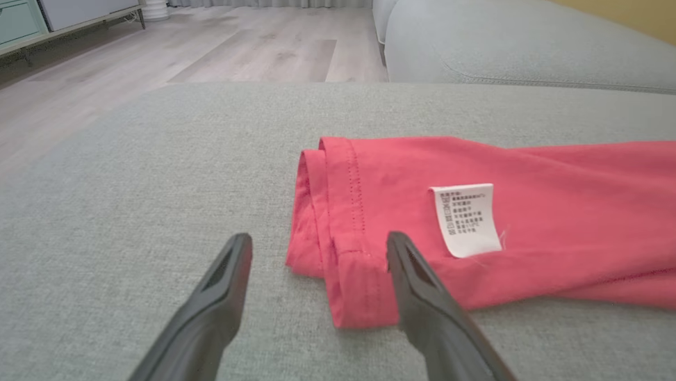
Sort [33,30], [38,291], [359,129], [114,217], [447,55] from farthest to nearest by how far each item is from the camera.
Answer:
[33,30]
[447,55]
[359,129]
[114,217]
[38,291]

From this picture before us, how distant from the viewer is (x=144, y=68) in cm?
169.6

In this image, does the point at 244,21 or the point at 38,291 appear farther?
the point at 244,21

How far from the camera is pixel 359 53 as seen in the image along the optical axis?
6.495 feet

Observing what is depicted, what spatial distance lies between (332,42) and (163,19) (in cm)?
163.5

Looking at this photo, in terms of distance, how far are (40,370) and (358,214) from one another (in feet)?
0.51

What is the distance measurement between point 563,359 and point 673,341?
0.172ft

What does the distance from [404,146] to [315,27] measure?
2.62 m

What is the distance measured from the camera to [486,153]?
0.21 meters

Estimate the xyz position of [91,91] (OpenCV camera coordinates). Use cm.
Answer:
(-107.0, -43.3, 142.8)

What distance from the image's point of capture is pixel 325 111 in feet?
1.05

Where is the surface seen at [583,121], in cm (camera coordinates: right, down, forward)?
(20.7, -5.8, 29.9)

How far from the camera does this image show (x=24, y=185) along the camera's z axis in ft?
0.76

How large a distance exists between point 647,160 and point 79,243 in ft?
1.13

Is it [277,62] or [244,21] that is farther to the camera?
[244,21]

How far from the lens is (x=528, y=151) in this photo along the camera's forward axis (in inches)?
9.00

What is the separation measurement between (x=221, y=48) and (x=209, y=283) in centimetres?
225.4

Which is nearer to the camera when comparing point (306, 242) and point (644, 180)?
point (306, 242)

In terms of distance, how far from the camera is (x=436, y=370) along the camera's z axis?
7.3cm

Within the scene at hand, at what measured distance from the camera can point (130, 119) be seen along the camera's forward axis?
0.33 metres

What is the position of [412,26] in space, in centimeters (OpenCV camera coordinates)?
(20.6, -45.9, 99.6)

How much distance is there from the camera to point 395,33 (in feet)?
3.96

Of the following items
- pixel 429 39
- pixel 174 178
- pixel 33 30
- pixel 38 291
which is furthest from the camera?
pixel 33 30
